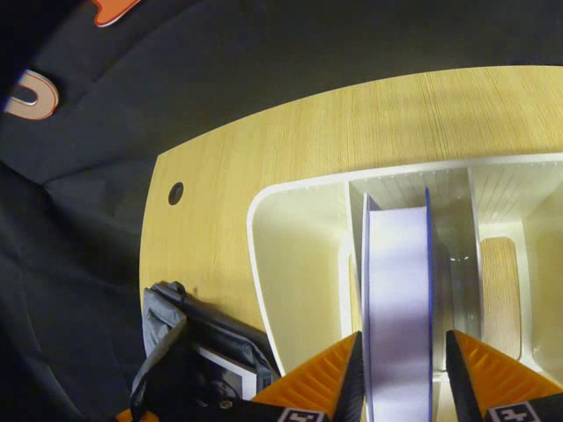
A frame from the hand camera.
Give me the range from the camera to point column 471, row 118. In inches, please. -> 12.8 in
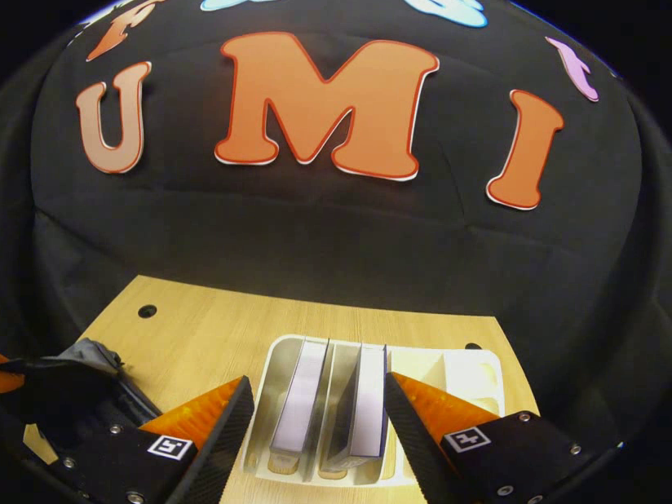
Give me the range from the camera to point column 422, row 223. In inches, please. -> 20.7 in
